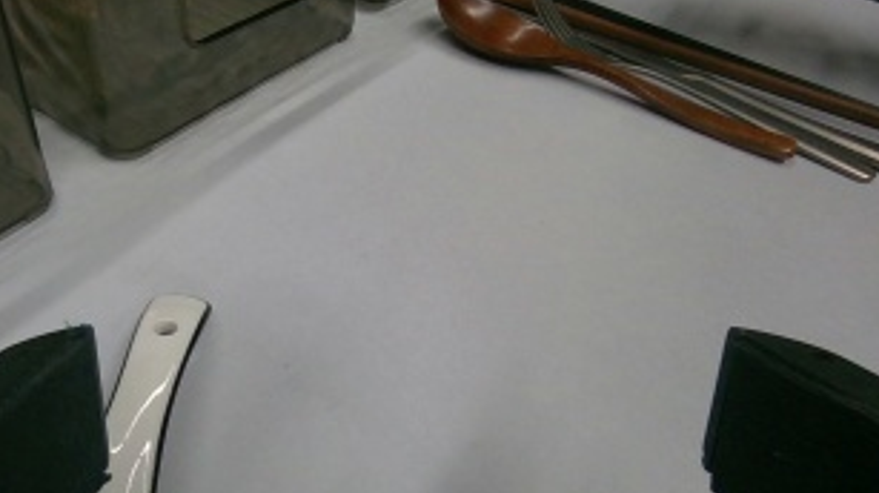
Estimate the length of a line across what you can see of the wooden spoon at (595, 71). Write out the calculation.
True size: about 17.8 cm
Endpoints: (438, 8), (794, 151)
Size in pixels = sqrt((794 - 438)^2 + (151 - 8)^2) = 384 px
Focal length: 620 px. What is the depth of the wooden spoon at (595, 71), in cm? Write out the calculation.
Distance from the camera = focal length * true size / size in pixels = 620 * 17.8 / 384 = 28.7 cm
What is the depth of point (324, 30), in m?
0.283
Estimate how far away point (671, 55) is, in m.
0.328
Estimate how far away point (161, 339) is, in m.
0.163
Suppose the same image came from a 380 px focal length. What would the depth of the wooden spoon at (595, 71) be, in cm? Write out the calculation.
Distance from the camera = focal length * true size / size in pixels = 380 * 17.8 / 384 = 17.6 cm
